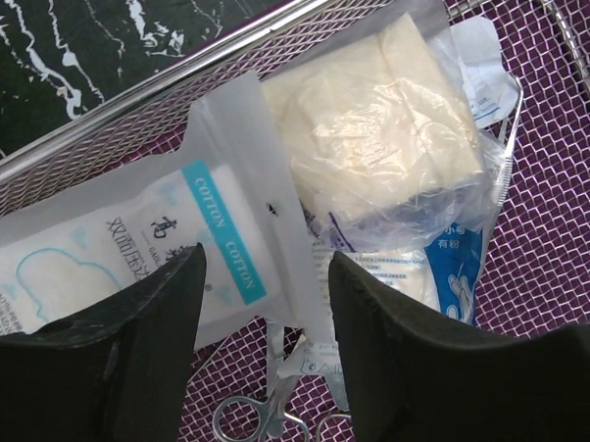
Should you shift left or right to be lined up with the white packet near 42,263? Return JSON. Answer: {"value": "left"}
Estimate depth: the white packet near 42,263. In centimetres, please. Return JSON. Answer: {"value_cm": 14.6}
